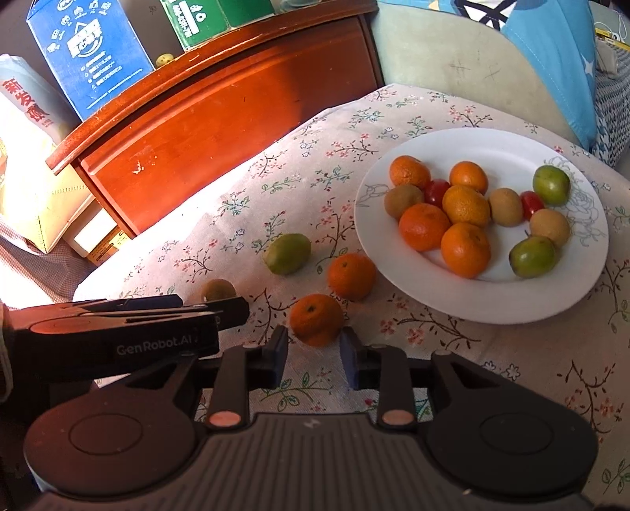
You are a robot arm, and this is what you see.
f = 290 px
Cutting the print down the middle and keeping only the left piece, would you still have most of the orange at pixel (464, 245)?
no
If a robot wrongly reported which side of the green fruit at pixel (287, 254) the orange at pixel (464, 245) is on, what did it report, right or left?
left
